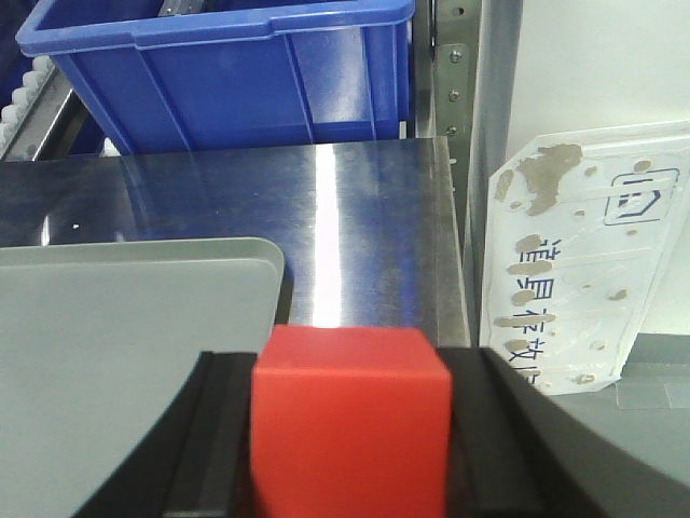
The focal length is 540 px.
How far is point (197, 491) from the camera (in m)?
0.074
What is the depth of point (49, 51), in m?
0.463
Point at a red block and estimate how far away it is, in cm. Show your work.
Location: (346, 425)
Endpoints: (251, 421), (451, 421)
Span in pixels = 451 - 251 = 200 px
True span ≈ 3.2 cm
Depth = focal length · true span / span in pixels = 540 · 3.2 / 200 = 8.6 cm
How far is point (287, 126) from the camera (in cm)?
53.7
